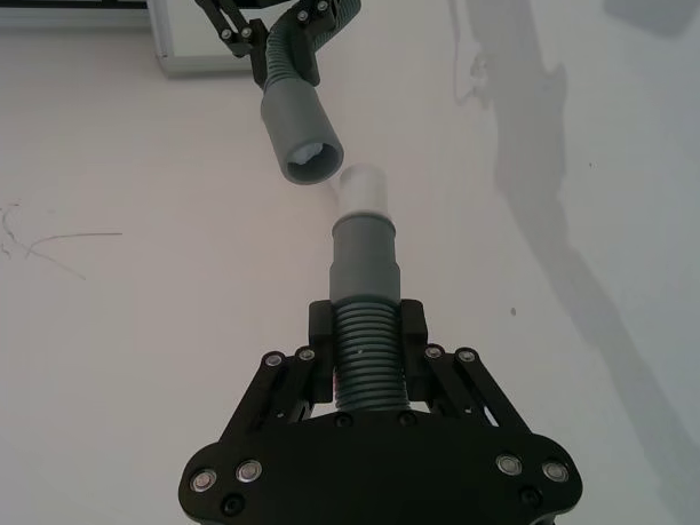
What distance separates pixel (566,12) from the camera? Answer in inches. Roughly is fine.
10 inches.
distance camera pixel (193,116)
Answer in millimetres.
725 millimetres.
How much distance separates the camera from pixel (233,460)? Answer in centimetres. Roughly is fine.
10 centimetres.
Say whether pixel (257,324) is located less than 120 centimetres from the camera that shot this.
Yep.
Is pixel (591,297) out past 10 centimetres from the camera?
Yep.
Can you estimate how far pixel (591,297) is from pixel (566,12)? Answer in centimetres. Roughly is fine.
17 centimetres.
